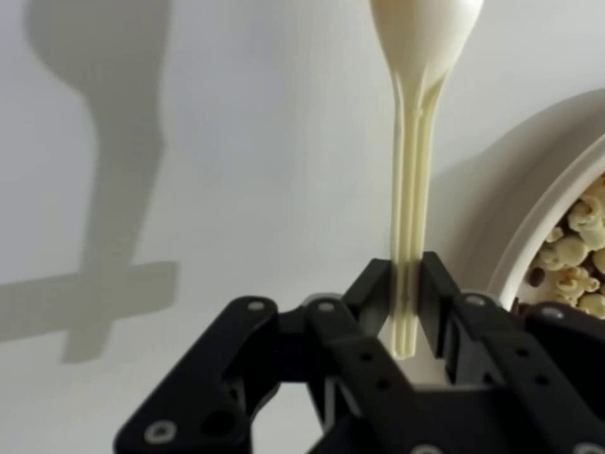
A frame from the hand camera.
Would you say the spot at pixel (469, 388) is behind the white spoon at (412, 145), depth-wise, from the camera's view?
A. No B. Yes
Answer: A
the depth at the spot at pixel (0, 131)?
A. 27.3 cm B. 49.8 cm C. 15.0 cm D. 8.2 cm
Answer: C
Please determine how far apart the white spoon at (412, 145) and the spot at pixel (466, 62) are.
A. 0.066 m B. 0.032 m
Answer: A
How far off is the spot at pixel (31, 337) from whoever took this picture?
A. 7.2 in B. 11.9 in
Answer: A
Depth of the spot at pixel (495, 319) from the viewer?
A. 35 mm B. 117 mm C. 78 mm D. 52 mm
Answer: B
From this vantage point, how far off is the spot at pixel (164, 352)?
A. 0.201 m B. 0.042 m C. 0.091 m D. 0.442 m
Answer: A
